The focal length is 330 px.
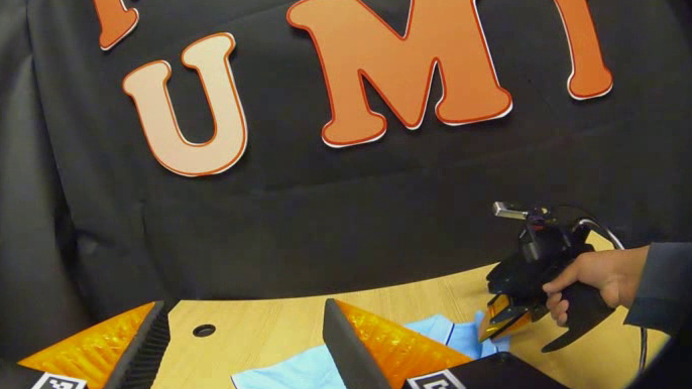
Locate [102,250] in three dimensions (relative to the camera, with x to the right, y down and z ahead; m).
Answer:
(-0.637, 0.193, 0.677)

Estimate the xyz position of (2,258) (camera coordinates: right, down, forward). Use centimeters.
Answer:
(-81.4, 22.1, 44.0)

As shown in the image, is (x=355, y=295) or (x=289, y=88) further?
(x=355, y=295)

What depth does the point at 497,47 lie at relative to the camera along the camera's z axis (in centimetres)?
50.2

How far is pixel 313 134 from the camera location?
60.3 cm

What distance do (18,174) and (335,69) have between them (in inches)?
33.86

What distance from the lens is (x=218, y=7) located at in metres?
0.514

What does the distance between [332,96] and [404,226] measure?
13.17 inches

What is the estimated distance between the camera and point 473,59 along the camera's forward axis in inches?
20.53

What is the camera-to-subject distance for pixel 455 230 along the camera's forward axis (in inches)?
27.16

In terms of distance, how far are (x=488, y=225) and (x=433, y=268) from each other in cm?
16.9

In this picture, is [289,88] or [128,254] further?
[128,254]

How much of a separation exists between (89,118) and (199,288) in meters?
0.627

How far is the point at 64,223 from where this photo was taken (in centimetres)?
63.2

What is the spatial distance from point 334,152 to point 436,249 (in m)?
0.341

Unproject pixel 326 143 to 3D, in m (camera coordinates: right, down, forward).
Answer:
(-0.036, -0.109, 0.609)

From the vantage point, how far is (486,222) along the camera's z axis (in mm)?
682

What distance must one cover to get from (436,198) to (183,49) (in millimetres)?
637

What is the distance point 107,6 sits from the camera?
1.717 ft

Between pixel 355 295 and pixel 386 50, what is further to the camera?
pixel 355 295

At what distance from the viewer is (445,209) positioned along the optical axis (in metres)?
0.665
